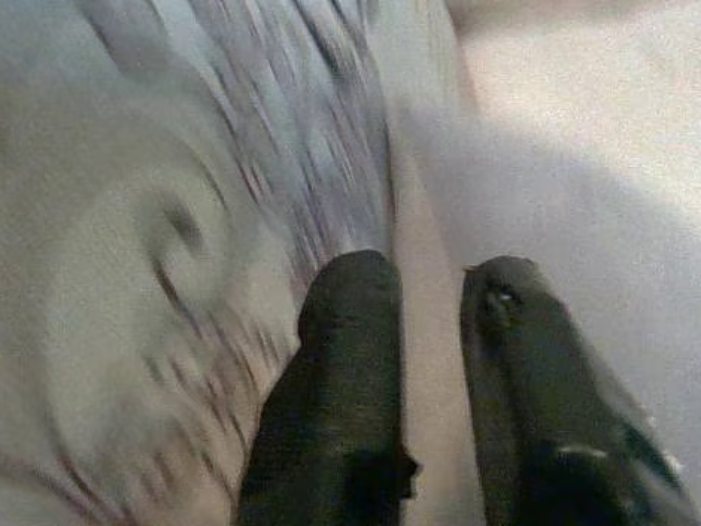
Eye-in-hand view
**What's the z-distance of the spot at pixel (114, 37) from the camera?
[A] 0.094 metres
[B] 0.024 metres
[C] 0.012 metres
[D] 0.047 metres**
A

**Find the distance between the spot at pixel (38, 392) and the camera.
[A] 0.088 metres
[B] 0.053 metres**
A

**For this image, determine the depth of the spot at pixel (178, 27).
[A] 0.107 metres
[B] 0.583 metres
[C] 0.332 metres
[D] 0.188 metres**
A

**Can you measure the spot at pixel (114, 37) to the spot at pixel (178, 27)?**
0.016 metres.

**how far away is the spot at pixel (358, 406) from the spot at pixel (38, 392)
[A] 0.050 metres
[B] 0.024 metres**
A

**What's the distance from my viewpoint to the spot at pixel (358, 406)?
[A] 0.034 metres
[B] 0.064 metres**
B

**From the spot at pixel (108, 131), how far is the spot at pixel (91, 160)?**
0.005 metres.

